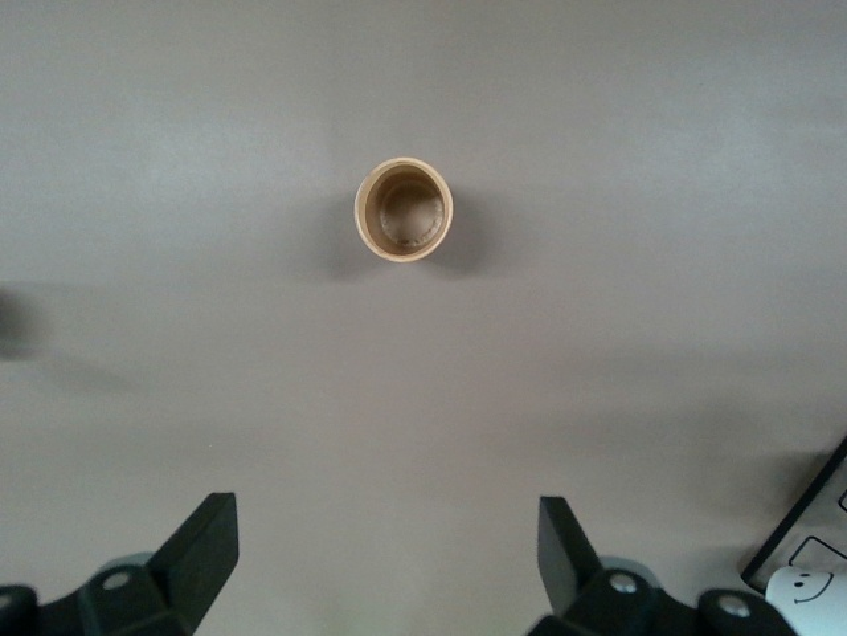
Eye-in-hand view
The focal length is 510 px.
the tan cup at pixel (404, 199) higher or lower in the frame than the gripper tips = higher
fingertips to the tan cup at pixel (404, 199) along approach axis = 14.8 inches
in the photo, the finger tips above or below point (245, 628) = above
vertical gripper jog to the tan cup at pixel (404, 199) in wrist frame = up: 5.5 inches
